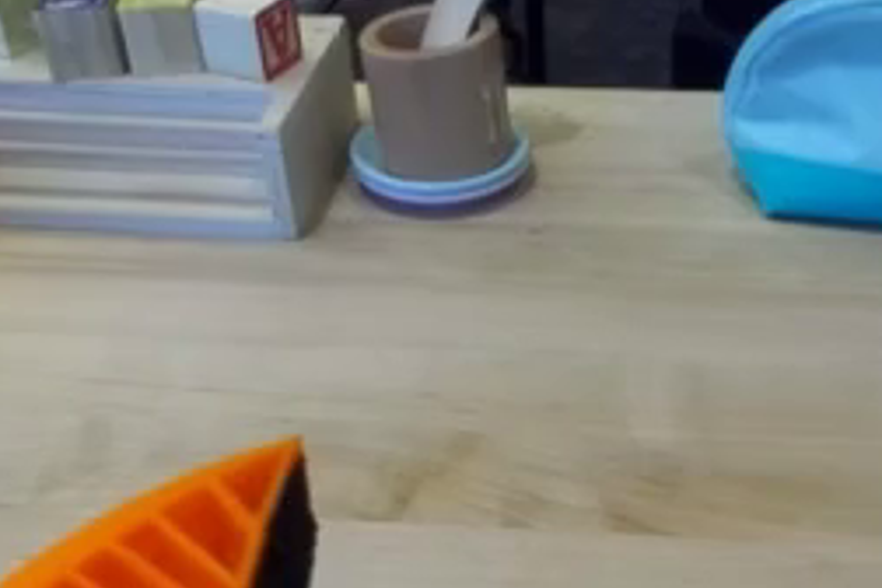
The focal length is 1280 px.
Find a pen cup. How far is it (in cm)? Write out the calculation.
Pixel: (435, 85)
Opposite edges: (423, 5), (454, 181)
Size in the image = √((454 − 423)² + (181 − 5)²) = 179 px
Actual size ≈ 7.8 cm
Depth = focal length × actual size / size in the image = 1280 × 7.8 / 179 = 55.8 cm
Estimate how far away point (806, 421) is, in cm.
44.4
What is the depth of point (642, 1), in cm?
294.9
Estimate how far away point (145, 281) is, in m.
0.513
